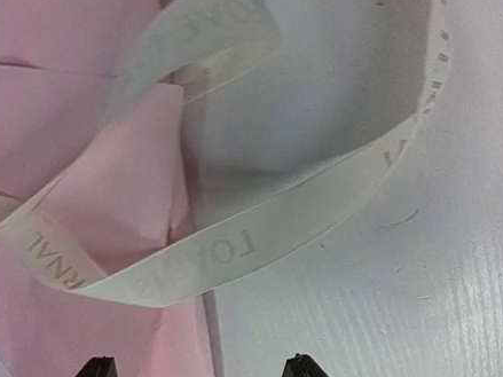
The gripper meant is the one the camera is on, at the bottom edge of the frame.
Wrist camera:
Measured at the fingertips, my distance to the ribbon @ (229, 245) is 6.5 centimetres.
